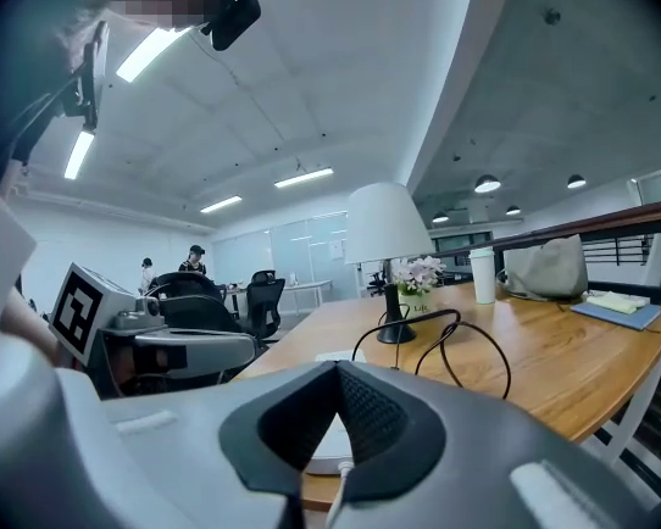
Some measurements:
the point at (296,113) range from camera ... 9 ft
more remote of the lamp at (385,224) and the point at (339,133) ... the point at (339,133)
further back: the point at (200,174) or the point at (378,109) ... the point at (200,174)
